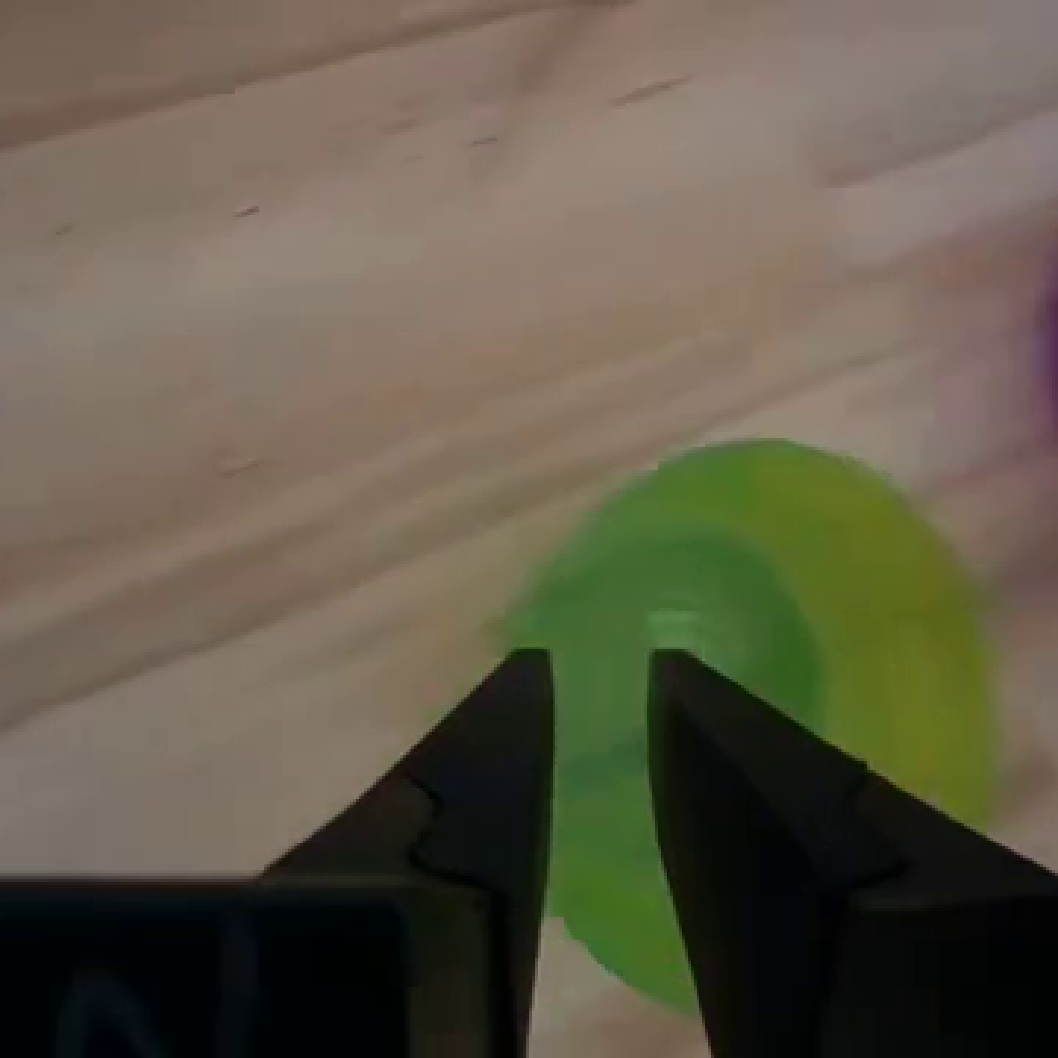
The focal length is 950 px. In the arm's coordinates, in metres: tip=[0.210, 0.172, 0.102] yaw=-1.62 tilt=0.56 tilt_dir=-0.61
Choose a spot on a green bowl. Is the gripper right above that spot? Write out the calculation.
Green bowl: pixel (762, 562)
Going straight down, the gripper lands at: (415, 682)
Error right in the image ≈ 0.091 m
Error up in the image ≈ 0.029 m
Image right, in the arm's axes = (cos(yaw), sin(yaw)) = (cos(-1.62), sin(-1.62)) = (-0.049, -0.999)
Image up, in the arm's axes = (-sin(yaw), cos(yaw)) = (0.999, -0.049)
Move = error right × image right + error up × image up = 0.091 × (-0.049, -0.999) + 0.029 × (0.999, -0.049) = (0.025, -0.092) m
New position = tip + move = (0.210, 0.172) + (0.025, -0.092) = (0.235, 0.080) m
Distance to move = √(0.025² + (-0.092)²) = 0.095 m
Lined up (within 0.02 m)? 0.095 ≥ 0.02, so no
